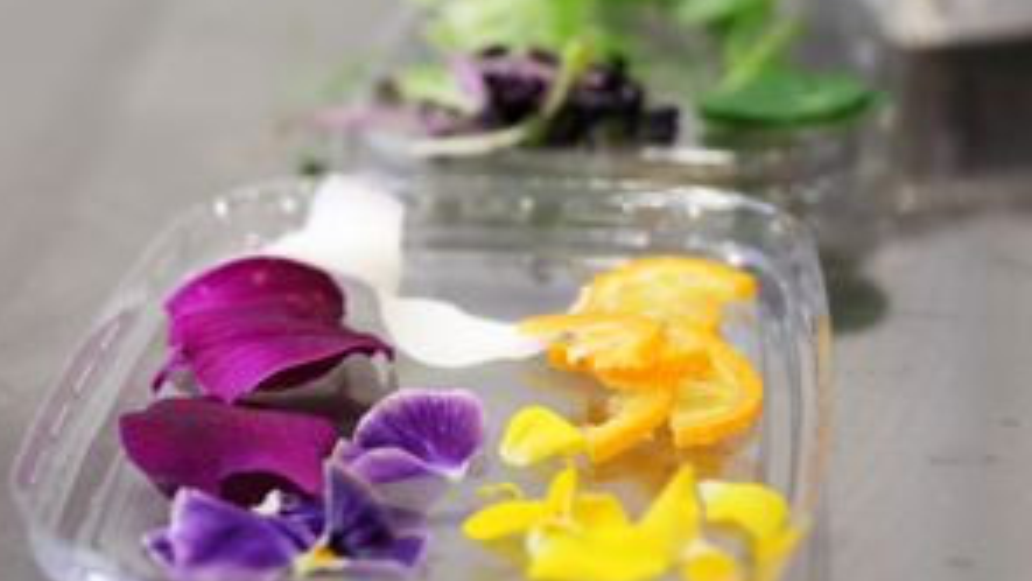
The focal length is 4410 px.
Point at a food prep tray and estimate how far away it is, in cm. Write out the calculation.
Pixel: (683, 162)
Edges: (341, 134), (865, 169)
Span in the image = √((865 − 341)² + (169 − 134)²) = 525 px
True span ≈ 11.5 cm
Depth = focal length × true span ÷ span in the image = 4410 × 11.5 ÷ 525 = 96.6 cm
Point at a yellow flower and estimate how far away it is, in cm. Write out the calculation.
Pixel: (648, 537)
Edges: (467, 526), (795, 544)
Span in the image = √((795 − 467)² + (544 − 526)²) = 328 px
True span ≈ 5.7 cm
Depth = focal length × true span ÷ span in the image = 4410 × 5.7 ÷ 328 = 76.6 cm
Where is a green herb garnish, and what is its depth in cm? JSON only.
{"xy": [645, 29], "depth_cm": 104.3}
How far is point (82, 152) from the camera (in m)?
1.045
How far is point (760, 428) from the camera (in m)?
0.819
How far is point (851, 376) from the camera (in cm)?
86.9
